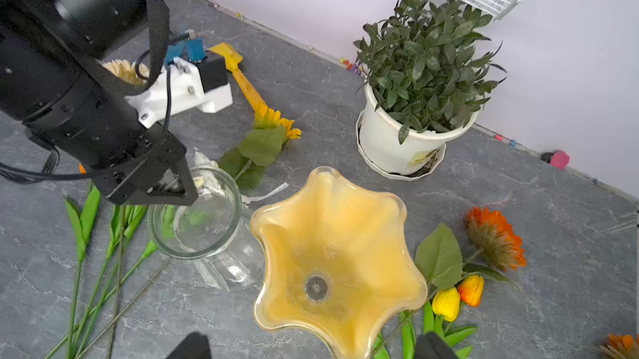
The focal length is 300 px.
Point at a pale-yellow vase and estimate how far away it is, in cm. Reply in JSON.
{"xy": [329, 228], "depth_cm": 31.1}
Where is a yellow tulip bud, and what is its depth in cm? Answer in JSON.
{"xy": [446, 301], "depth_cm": 43.0}
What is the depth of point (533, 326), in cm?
45.4
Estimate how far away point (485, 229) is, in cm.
45.1
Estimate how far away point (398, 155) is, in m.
0.471
